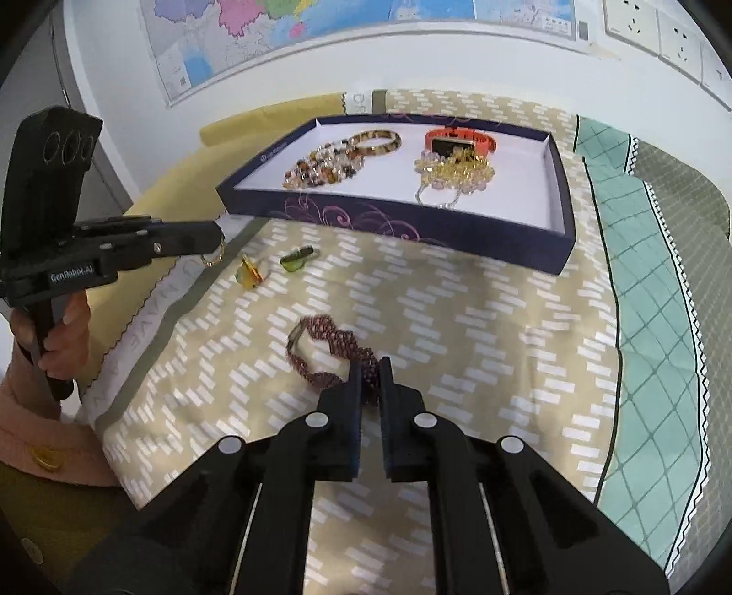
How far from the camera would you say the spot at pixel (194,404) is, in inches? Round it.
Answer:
5
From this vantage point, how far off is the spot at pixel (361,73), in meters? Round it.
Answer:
0.34
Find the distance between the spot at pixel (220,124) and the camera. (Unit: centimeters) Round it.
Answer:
49
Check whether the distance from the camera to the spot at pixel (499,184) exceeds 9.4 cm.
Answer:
Yes.
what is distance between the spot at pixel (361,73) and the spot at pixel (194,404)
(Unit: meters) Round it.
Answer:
0.46
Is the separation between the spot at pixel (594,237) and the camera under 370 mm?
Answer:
Yes.
